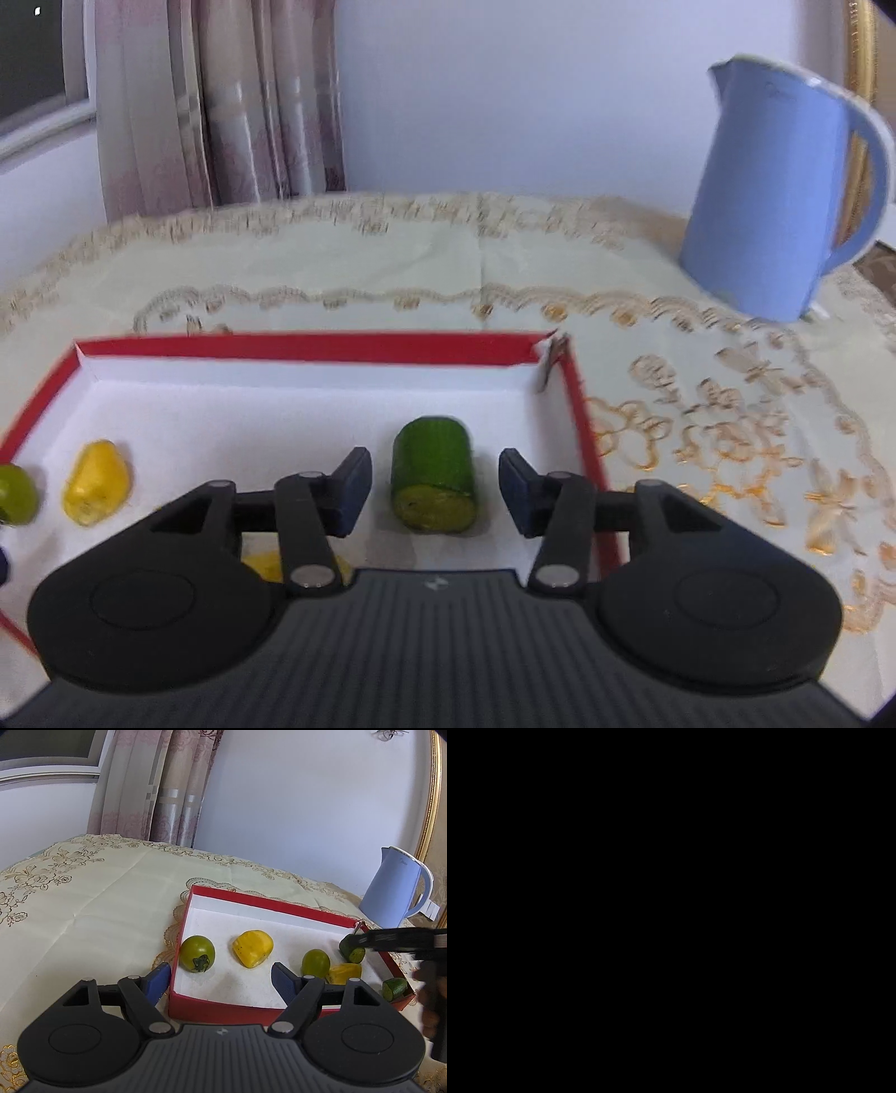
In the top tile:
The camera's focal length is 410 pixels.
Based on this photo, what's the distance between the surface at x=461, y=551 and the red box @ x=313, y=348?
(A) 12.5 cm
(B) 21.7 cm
(A)
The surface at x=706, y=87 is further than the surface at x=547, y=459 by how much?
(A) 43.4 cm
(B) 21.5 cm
(A)
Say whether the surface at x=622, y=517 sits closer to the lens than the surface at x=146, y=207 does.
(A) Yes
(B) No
(A)
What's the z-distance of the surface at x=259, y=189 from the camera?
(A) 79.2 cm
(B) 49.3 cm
(A)
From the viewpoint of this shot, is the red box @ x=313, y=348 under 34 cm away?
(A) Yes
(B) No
(A)
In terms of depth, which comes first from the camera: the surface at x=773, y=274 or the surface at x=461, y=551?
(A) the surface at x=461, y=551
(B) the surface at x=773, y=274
(A)
